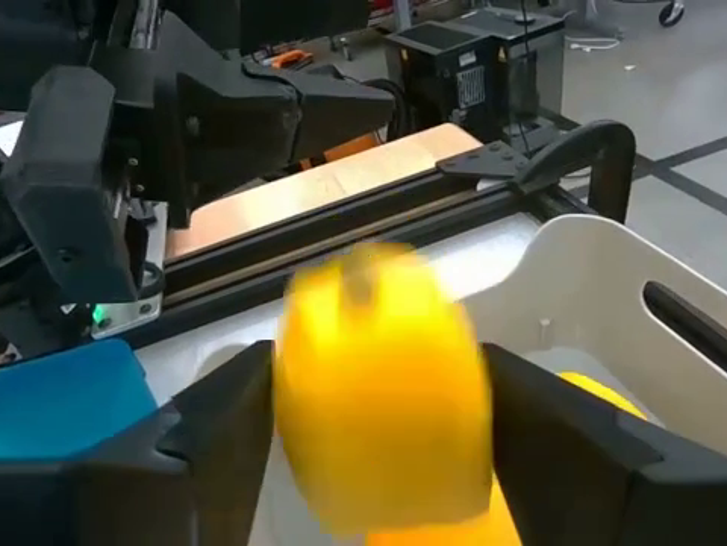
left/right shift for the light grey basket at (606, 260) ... right 11.4 centimetres
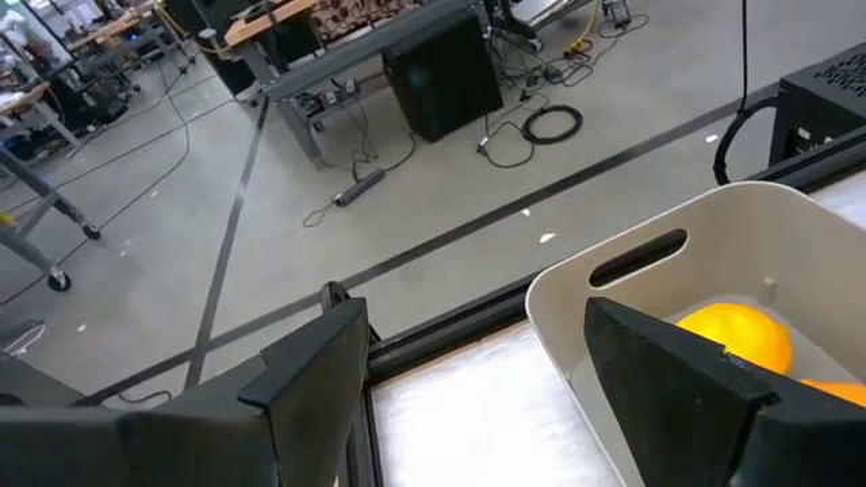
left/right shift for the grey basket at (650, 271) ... right 10.9 centimetres
